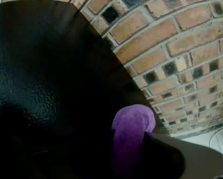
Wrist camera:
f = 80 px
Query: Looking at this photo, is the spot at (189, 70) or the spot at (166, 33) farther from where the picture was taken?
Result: the spot at (189, 70)
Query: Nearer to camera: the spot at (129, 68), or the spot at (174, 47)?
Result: the spot at (174, 47)
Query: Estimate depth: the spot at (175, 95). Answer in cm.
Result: 26.1 cm
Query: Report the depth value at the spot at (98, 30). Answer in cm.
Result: 21.9 cm
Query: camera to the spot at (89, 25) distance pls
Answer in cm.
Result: 21.1 cm
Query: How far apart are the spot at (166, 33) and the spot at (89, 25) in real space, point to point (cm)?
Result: 23.3 cm
